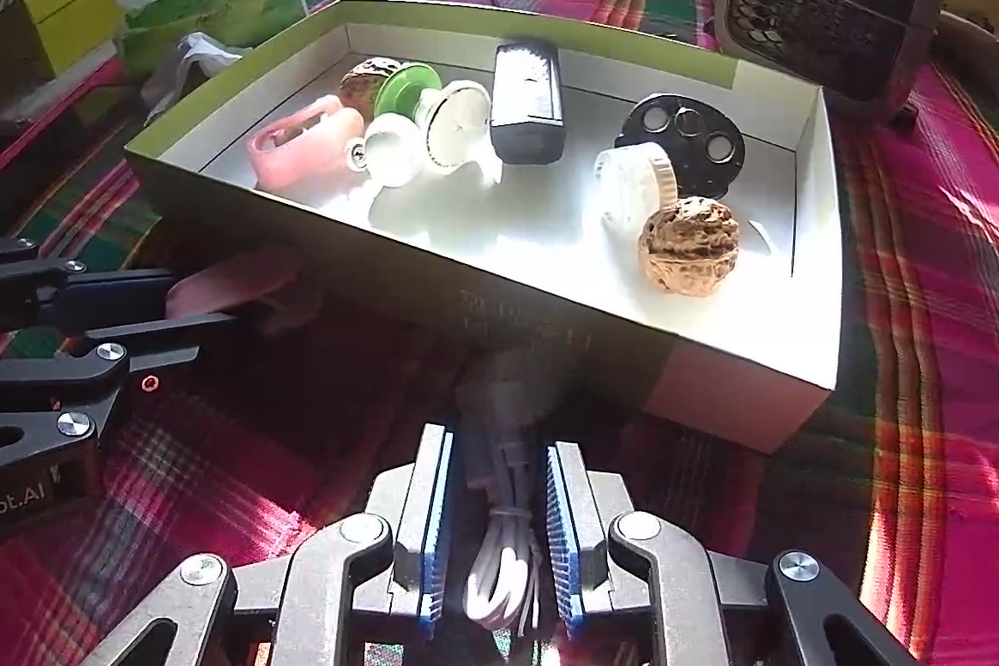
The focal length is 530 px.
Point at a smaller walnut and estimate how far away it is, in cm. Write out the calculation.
Pixel: (689, 243)
Edges: (680, 293), (696, 197)
Apparent size = √((696 − 680)² + (293 − 197)²) = 97 px
Real size ≈ 2.7 cm
Distance = focal length × real size / apparent size = 530 × 2.7 / 97 = 14.8 cm
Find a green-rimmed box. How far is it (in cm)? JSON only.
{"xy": [526, 235], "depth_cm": 17.1}
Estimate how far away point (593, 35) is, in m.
0.20
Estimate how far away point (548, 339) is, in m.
0.12
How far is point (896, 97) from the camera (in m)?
0.19
